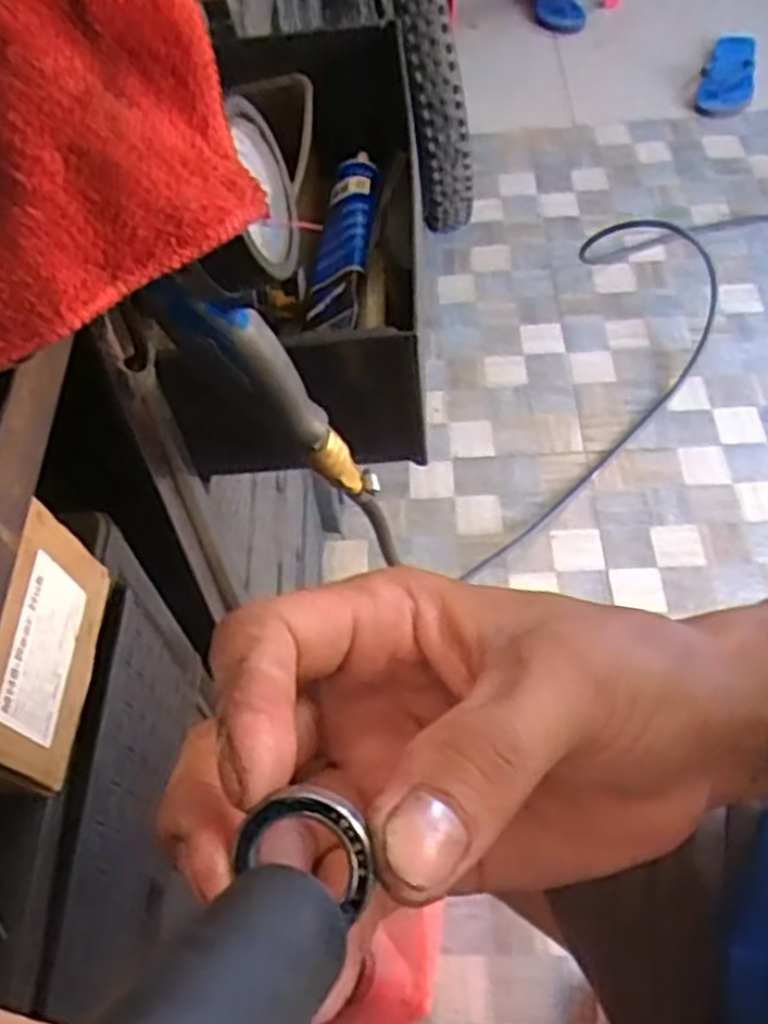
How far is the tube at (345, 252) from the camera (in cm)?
62.9
